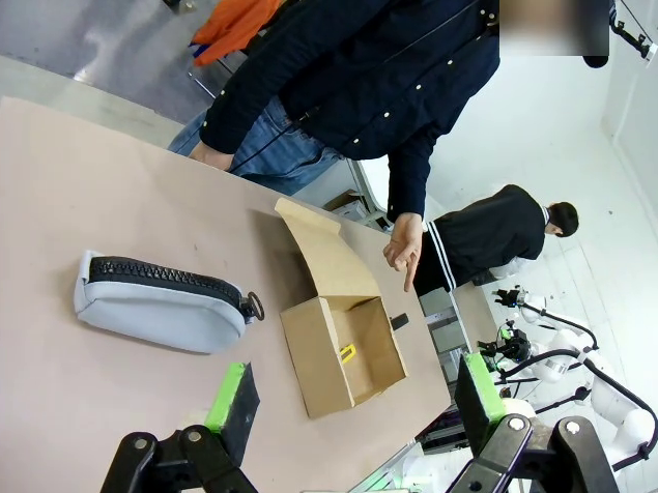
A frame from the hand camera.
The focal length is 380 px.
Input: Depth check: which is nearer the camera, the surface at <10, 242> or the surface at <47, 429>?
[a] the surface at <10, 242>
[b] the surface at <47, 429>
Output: b
